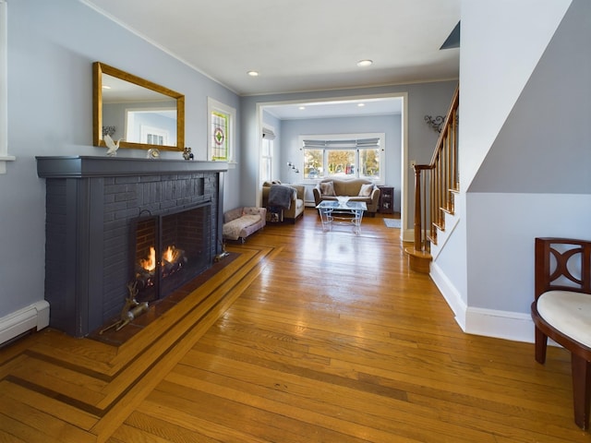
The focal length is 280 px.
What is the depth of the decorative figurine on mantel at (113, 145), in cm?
229.5
